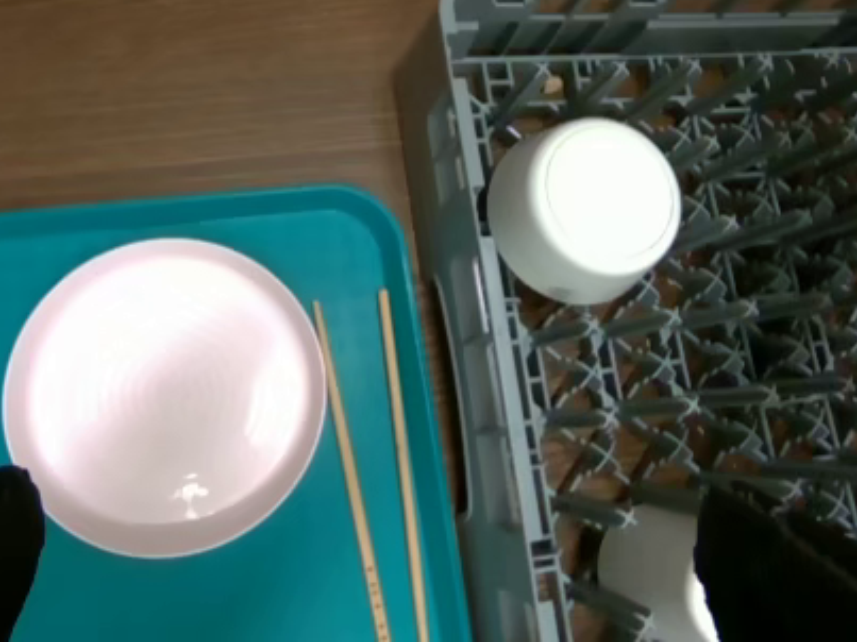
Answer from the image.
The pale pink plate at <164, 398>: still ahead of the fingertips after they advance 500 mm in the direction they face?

No.

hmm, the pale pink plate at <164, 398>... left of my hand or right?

left

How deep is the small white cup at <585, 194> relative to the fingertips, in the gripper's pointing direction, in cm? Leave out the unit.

30.6

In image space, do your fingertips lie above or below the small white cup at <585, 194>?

Below.

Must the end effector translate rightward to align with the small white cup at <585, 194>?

Yes.

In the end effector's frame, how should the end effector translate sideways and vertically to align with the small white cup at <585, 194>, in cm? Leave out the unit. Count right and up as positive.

[12.4, -6.9]

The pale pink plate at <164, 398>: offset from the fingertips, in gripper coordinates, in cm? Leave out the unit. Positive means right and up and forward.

[-12.8, -19.1, 27.4]

